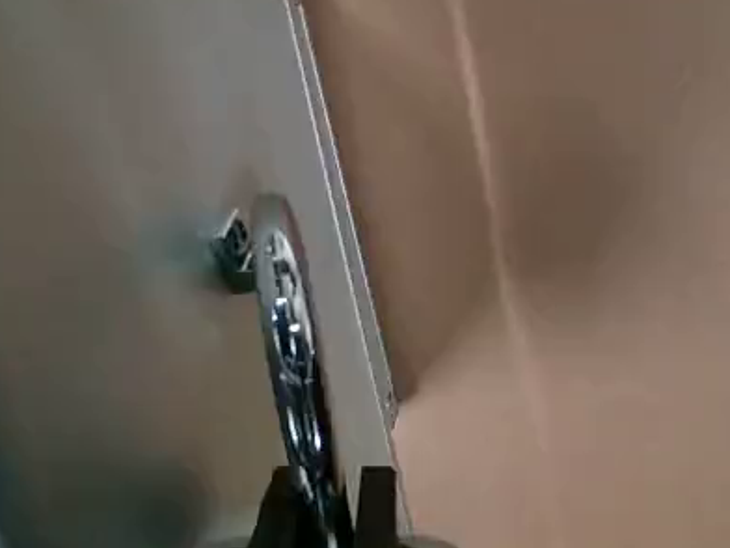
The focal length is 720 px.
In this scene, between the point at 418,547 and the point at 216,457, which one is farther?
the point at 216,457

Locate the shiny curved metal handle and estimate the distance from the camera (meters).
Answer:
(297, 336), 0.139 meters

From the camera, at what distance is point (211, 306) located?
7.19 inches

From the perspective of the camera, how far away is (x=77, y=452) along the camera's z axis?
0.129 meters

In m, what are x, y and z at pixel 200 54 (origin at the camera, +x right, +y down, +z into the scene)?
(-0.045, -0.060, 0.196)

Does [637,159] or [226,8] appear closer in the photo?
[226,8]

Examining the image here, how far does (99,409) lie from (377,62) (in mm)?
244

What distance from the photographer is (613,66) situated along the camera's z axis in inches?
12.23

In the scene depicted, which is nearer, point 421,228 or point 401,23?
point 401,23

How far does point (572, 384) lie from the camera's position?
0.378 m

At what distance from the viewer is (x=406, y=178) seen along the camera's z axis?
1.171 feet

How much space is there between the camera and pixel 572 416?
0.386 metres

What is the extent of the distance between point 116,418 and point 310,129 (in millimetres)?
177

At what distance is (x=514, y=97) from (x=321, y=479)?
0.236 m

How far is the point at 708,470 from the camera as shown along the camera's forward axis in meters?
0.377

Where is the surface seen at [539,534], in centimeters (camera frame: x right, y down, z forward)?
(10.2, 15.1, 42.3)

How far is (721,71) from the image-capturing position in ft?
0.983

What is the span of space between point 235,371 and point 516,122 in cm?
20.0
